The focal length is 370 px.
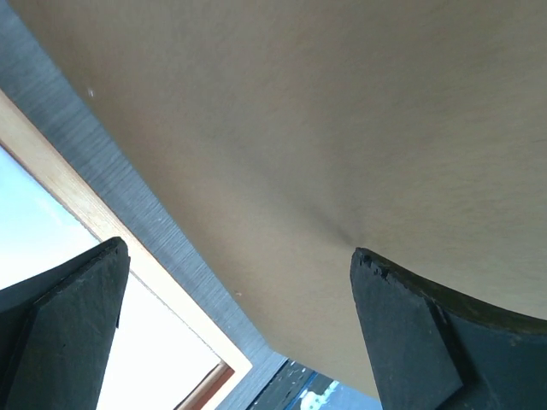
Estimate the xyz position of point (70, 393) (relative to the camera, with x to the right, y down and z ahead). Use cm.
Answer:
(-5.4, 5.0, 9.3)

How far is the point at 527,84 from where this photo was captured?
0.078 meters

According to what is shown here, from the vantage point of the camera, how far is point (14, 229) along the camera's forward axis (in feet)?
0.585

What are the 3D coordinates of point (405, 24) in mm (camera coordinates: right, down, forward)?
(29, -39, 82)

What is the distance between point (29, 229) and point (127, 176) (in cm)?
5.8

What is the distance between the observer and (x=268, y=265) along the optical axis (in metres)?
0.215

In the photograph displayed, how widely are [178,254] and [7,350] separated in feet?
0.607

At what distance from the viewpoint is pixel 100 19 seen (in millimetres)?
131

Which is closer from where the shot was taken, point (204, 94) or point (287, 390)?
point (204, 94)

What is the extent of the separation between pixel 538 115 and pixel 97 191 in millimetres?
197

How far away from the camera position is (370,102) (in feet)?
0.329

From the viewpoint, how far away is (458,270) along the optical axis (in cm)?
13.3

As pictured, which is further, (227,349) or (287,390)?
(287,390)

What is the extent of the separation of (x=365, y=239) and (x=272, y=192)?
0.043 metres

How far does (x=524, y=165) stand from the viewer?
0.091 m

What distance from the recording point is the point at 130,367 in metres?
0.254
